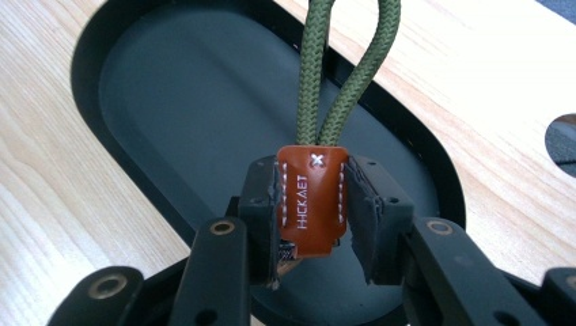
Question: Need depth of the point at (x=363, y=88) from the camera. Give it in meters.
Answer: approx. 0.115m

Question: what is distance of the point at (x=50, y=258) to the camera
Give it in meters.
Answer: approx. 0.202m

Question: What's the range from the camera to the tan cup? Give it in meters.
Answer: can't see any tan cup

